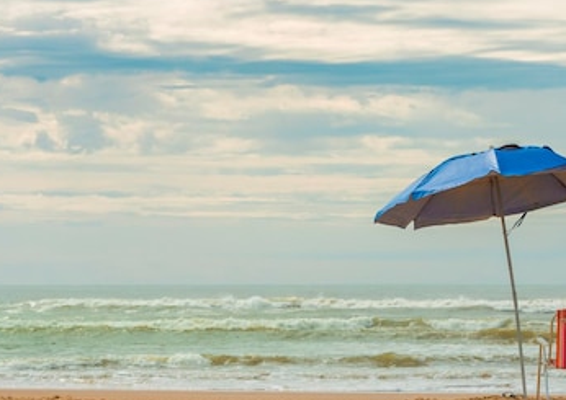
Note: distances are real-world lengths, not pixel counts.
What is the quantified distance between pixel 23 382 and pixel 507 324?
1391 cm

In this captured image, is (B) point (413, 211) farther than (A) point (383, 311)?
No

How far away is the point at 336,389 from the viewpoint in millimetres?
12372

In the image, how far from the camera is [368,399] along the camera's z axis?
10.9m

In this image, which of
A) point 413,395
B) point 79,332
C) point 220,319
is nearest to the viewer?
point 413,395

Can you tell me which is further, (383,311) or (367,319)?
(383,311)

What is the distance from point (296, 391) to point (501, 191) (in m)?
3.90

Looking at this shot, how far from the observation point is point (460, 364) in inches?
624

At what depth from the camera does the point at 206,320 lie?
1147 inches

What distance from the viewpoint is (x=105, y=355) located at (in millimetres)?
19052

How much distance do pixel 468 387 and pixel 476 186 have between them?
378 centimetres

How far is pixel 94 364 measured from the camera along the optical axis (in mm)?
16486

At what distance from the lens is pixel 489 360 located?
16530 millimetres

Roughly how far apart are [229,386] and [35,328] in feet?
43.3

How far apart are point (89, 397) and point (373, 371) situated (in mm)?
5042

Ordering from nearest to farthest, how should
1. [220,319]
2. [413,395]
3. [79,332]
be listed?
[413,395] → [79,332] → [220,319]

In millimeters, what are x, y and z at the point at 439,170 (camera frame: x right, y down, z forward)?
(1284, -242, 8791)

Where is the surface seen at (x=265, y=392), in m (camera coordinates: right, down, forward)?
(-0.19, 2.13, 11.85)

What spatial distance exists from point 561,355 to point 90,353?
39.6ft

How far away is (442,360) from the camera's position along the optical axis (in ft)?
54.7

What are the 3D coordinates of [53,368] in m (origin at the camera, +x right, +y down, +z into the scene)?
(-3.37, 2.48, 16.04)

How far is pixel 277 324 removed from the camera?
26513 mm

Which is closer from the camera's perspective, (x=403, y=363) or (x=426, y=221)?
(x=426, y=221)
